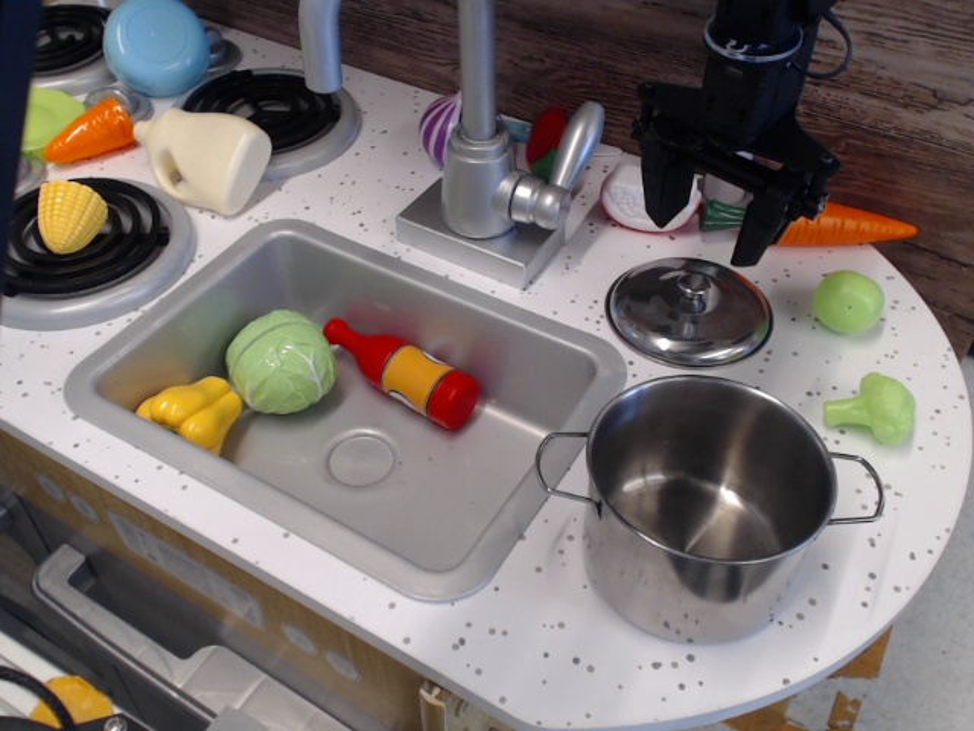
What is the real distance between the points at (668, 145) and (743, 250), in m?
0.062
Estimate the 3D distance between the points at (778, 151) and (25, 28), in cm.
33.9
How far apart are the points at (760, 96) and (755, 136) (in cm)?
2.2
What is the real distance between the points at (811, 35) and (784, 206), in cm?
7.4
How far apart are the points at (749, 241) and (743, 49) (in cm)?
9.5
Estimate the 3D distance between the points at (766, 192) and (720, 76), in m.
0.056
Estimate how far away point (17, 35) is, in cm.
13.9
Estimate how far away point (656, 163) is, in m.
0.451
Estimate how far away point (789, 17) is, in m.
0.373
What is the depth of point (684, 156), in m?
0.449
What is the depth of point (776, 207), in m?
0.418
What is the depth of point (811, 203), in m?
0.415
